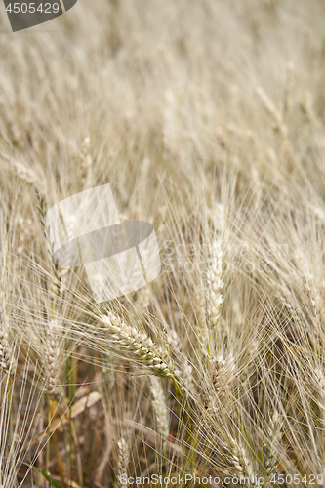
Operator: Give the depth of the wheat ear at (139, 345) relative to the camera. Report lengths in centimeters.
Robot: approximately 27.9 cm
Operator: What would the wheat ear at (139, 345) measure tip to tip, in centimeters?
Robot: approximately 7.0 cm
